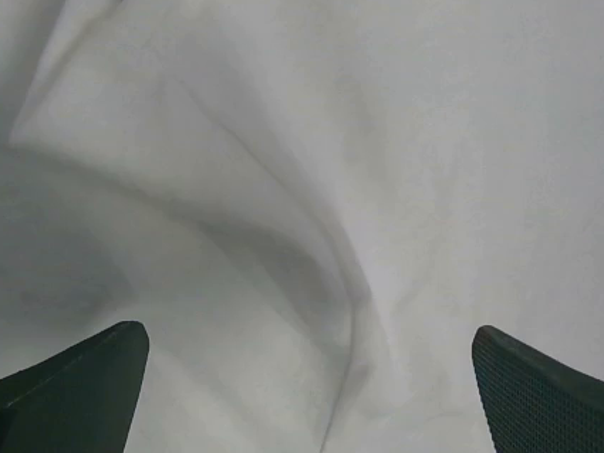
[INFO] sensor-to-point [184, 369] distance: 169 mm.
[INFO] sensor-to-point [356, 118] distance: 161 mm.
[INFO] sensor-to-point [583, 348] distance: 255 mm.
